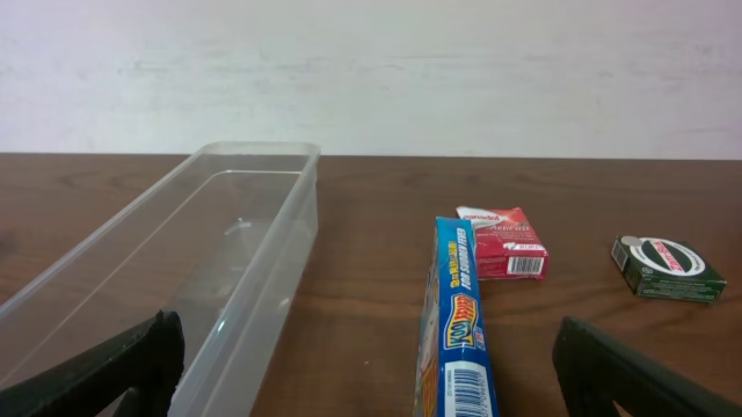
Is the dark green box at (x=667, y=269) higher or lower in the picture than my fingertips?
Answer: In the picture, the dark green box at (x=667, y=269) appears higher than the fingertips.
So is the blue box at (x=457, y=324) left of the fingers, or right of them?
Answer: Right!
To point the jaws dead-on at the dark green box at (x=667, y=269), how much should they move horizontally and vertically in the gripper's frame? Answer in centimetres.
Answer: Go 25.8cm to the right and 11.2cm down.
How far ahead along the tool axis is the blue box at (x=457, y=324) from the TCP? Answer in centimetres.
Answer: Roughly 6.4cm ahead of the tips.
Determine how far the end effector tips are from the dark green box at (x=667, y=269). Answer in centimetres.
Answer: About 34.6cm.
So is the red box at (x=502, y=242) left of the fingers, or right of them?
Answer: Should be right.
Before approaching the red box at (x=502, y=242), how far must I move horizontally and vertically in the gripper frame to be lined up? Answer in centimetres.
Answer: The gripper should go 12.3cm to the right and 10.3cm down.
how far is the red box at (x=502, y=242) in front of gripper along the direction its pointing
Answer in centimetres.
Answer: Approx. 23.1cm.
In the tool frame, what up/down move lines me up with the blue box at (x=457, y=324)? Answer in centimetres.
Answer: Go 5.1cm down.
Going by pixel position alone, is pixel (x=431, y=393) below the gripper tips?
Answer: Yes.
